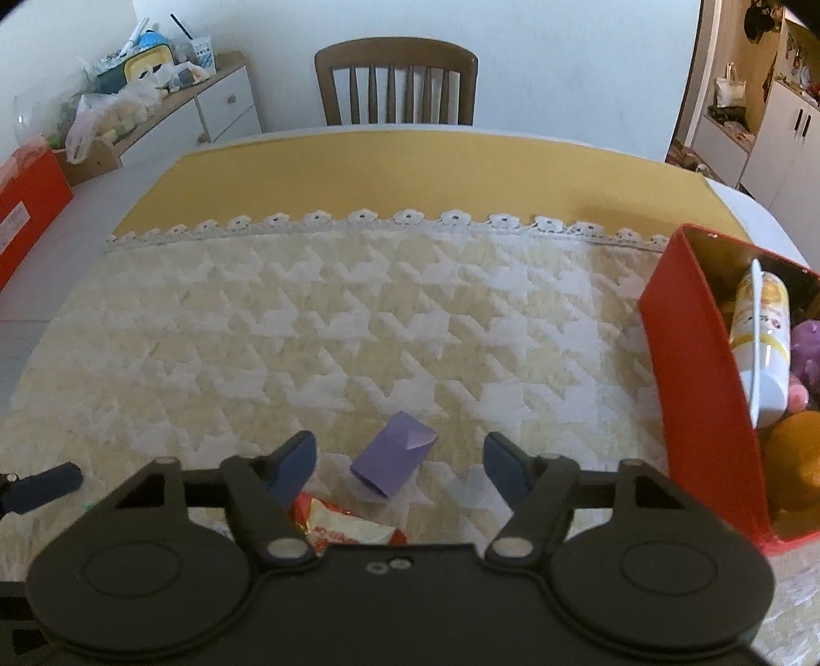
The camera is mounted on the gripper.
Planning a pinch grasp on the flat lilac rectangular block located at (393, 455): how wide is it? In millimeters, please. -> 23
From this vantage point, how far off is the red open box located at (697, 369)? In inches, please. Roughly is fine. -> 6
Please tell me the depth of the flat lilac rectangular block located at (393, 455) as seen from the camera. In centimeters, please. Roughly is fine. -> 16
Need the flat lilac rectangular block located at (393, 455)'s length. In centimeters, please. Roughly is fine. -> 4
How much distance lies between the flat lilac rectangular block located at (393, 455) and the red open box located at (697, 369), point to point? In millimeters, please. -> 151
